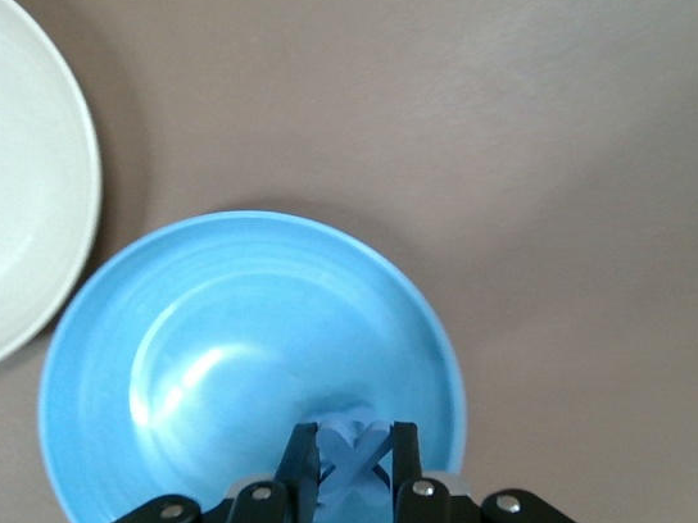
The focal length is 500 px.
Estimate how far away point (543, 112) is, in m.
0.25
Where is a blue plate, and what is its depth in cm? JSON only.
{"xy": [231, 328], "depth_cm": 25.0}
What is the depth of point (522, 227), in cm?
25.3
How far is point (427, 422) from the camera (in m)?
0.25
